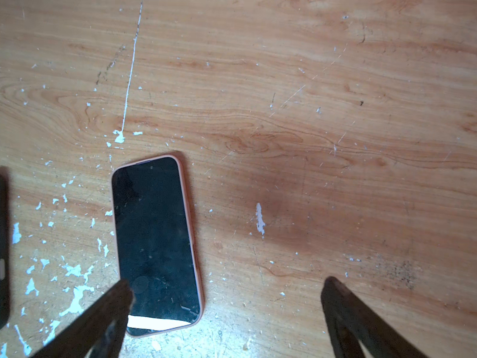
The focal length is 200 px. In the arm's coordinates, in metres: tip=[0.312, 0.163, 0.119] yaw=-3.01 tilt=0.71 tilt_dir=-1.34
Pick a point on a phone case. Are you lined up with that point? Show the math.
Phone case: at (187, 214)
Where the gripper would land if lowered straight down: (234, 255)
Offset right in the picture ≈ -0.045 m
Offset up in the picture ≈ 0.036 m
Picture right, in the arm's axes = (cos(yaw), sin(yaw)) = (cos(-3.01), sin(-3.01)) = (-0.991, -0.131)
Picture up, in the arm's axes = (-sin(yaw), cos(yaw)) = (0.131, -0.991)
Move = offset right · picture right + offset up · picture up = -0.045 · (-0.991, -0.131) + 0.036 · (0.131, -0.991) = (0.049, -0.030) m
Goal = tip + move = (0.312, 0.163) + (0.049, -0.030) = (0.361, 0.133) m
Distance to move = √(0.049² + (-0.030)²) = 0.057 m
Lined up (within 0.02 m)? 0.057 ≥ 0.02, so no
